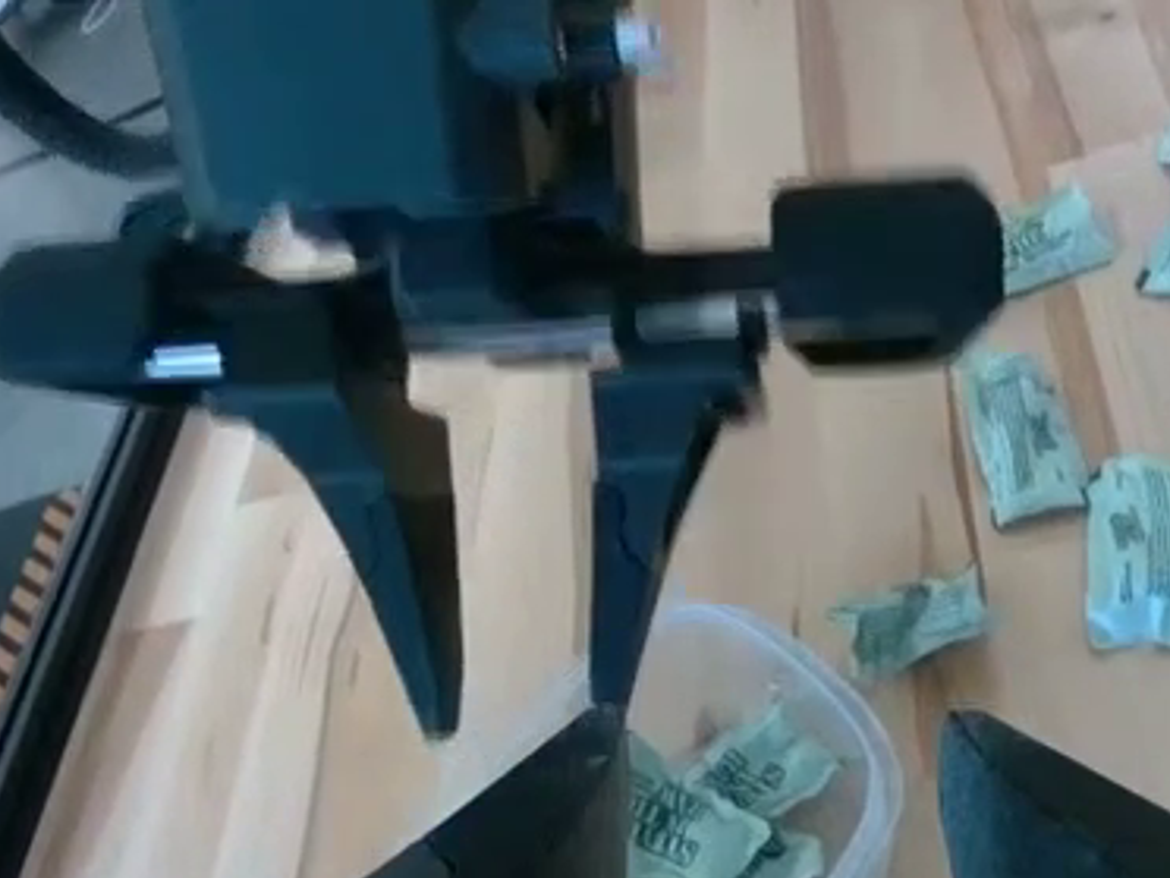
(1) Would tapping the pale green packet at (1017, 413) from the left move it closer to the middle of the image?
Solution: no
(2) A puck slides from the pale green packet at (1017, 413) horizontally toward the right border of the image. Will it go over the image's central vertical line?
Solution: no
